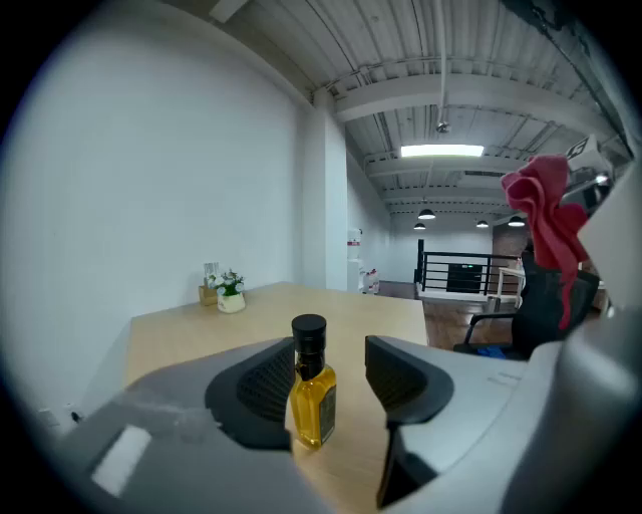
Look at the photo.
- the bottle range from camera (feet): 0.5
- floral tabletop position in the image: not visible
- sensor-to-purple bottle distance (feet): not in the image
